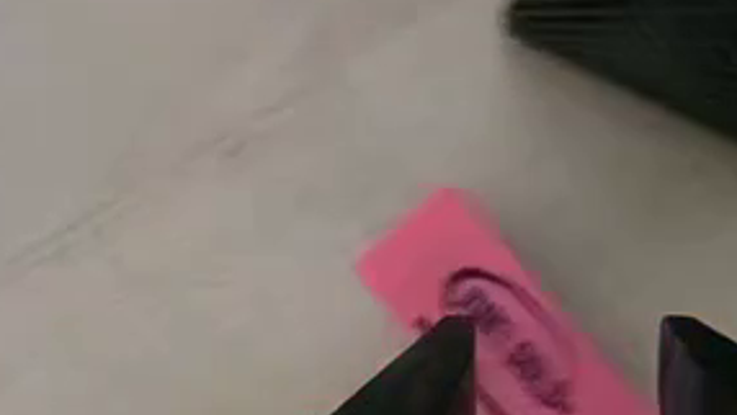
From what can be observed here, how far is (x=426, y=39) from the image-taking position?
13.4cm

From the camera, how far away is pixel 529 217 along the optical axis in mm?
129

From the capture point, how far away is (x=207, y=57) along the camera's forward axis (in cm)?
13.9

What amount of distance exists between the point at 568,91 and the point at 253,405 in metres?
0.07

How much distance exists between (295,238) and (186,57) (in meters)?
0.03

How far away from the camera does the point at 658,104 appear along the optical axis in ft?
0.41

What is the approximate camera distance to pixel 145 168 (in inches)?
5.45

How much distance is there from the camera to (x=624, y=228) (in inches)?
4.98

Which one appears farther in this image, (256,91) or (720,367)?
(256,91)

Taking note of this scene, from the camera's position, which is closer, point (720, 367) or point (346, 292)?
point (720, 367)

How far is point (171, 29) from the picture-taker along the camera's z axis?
140 millimetres

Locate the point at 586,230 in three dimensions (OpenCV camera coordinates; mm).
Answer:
(34, 4, 127)

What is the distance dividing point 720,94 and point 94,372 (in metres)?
0.10

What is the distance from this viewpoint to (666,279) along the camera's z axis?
0.12 metres

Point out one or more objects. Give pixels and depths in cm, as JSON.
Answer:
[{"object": "pink eraser", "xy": [501, 387], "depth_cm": 12.3}]

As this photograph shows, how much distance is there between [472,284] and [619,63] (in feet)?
0.13

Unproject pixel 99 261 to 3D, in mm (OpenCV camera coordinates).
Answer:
(-42, 9, 138)
